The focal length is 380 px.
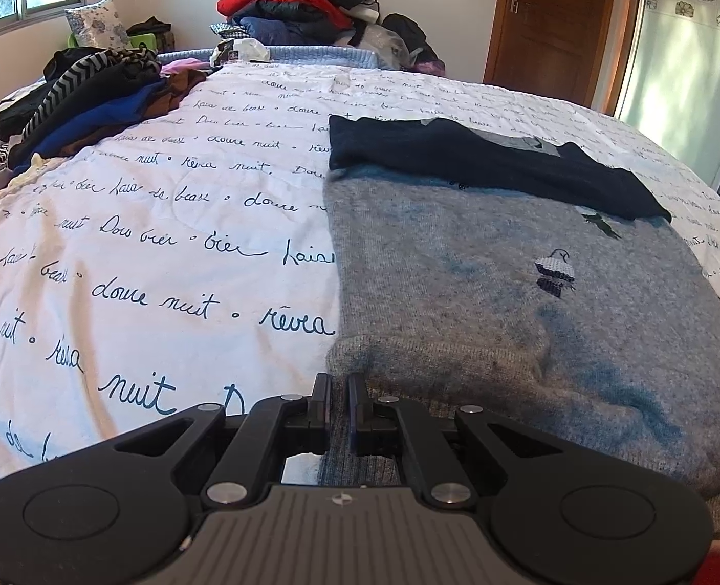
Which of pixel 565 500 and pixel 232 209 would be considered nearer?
pixel 565 500

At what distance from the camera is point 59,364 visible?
0.165m

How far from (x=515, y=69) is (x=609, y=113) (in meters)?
1.111

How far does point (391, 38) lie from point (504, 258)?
2.093 metres

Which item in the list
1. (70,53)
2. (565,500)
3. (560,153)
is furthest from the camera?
(70,53)

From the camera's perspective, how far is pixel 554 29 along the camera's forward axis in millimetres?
1961

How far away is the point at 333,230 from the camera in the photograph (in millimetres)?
280

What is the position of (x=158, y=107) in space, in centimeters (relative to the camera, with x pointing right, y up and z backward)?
(-31.2, 29.1, -48.6)

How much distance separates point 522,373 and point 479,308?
0.059m

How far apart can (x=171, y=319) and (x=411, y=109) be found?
19.84 inches

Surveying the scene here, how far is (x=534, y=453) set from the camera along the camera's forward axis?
0.259 feet

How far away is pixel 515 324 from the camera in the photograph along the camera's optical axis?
216 millimetres

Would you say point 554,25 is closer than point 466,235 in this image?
No

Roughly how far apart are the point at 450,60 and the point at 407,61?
49.5cm

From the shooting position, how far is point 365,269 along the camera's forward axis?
25.2 centimetres

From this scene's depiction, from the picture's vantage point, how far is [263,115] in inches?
19.08

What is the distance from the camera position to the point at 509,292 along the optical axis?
0.227 metres

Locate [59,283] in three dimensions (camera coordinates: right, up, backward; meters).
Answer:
(-0.215, 0.006, -0.211)

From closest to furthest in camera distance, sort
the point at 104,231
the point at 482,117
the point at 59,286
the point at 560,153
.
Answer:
the point at 59,286 → the point at 104,231 → the point at 560,153 → the point at 482,117

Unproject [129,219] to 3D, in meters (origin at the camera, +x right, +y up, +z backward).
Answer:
(-0.198, 0.064, -0.282)

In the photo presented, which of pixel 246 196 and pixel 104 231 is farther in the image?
pixel 246 196

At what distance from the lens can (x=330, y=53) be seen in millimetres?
1025

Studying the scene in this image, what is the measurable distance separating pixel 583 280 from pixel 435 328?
14.5cm
